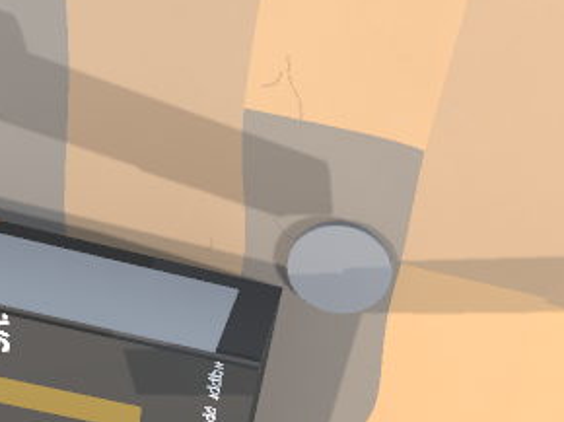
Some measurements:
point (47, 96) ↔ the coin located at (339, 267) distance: 5.8 cm
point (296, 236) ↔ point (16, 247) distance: 5.1 cm
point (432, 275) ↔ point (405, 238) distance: 1.0 cm
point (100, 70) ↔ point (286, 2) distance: 3.4 cm
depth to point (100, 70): 12.7 cm
